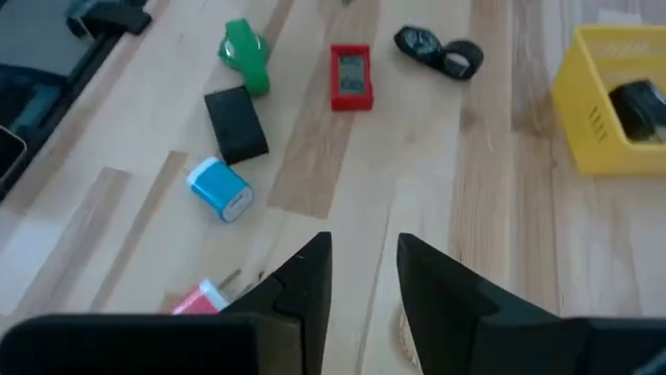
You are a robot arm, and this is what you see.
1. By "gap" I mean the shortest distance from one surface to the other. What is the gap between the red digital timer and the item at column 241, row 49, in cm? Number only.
4.9
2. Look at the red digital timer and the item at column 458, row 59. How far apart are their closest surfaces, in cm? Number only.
2.8
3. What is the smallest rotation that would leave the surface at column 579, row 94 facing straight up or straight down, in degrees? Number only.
75
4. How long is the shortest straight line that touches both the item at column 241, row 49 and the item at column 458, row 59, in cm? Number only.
11.5
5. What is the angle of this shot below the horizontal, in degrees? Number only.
64
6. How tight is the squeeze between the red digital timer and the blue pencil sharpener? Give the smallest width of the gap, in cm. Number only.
9.7
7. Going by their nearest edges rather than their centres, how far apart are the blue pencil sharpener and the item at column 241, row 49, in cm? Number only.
7.5
